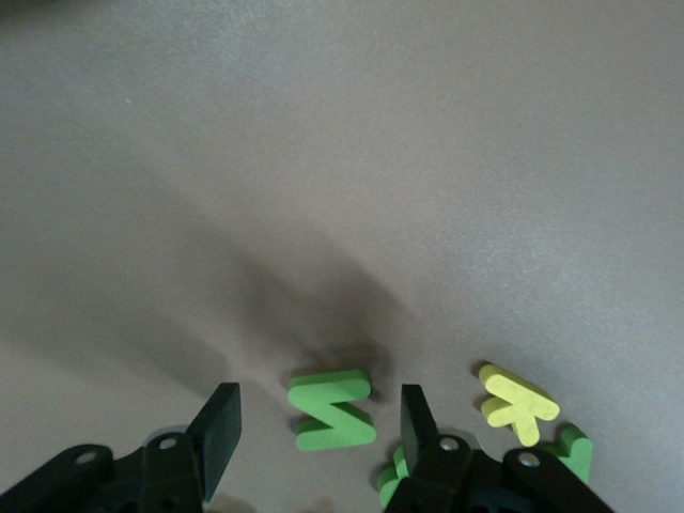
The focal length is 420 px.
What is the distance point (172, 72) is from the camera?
135mm

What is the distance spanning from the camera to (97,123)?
0.139 meters

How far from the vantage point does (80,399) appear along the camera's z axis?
16.5 centimetres

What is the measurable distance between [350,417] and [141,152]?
4.86 inches

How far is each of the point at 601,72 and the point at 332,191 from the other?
0.323 ft

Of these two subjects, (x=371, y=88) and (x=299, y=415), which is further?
(x=299, y=415)

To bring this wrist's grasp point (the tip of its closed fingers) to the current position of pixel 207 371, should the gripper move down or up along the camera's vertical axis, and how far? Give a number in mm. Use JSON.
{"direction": "up", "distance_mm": 19}

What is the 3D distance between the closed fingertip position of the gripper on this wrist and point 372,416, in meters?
0.022

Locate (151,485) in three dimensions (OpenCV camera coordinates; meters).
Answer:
(-0.042, 0.049, 0.089)

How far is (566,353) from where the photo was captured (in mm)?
163

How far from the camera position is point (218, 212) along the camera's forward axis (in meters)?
0.147

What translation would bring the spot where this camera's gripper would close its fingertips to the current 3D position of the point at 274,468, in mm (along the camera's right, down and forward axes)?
(-20, 26, 11)

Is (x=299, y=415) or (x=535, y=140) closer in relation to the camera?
(x=535, y=140)

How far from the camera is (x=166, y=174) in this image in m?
0.144

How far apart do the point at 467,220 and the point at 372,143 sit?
4.4 centimetres

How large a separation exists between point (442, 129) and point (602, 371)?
116 millimetres

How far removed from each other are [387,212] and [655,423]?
0.145m

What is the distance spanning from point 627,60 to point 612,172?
3.7 cm

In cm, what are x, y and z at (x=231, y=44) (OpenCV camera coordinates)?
(-3.7, -7.0, 13.4)

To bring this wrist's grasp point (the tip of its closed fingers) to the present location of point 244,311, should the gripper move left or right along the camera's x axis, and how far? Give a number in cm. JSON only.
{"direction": "left", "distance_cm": 2.8}

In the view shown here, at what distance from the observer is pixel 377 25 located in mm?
133

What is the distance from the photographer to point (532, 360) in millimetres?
164

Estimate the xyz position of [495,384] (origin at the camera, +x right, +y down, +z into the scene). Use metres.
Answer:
(0.057, 0.047, 0.158)

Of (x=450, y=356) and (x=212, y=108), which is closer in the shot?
(x=212, y=108)

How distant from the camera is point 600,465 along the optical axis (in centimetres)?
17.7
